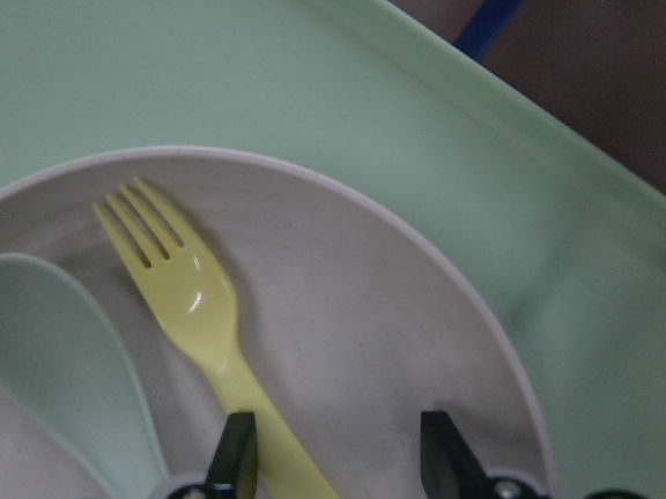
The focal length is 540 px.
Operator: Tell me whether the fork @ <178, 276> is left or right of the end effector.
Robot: The answer is left.
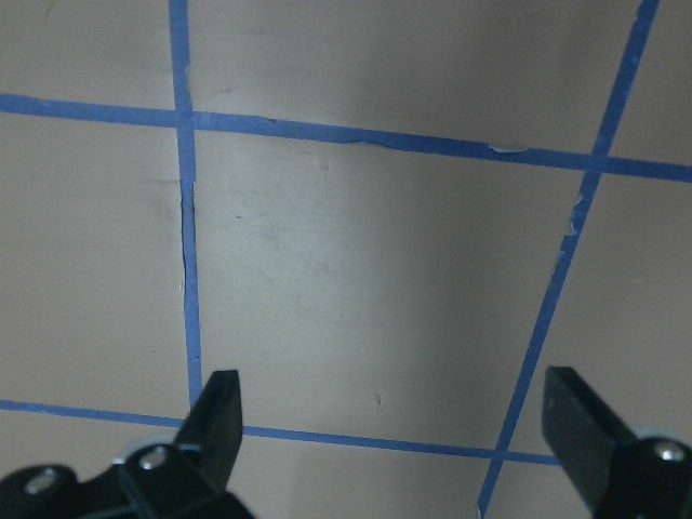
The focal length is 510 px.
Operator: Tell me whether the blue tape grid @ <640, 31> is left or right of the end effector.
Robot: The answer is right.
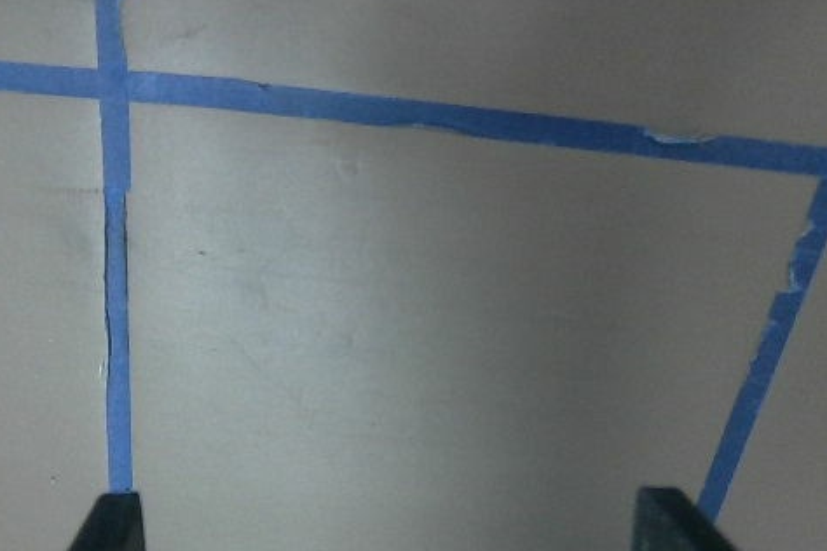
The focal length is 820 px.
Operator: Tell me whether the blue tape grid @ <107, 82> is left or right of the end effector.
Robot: The answer is left.
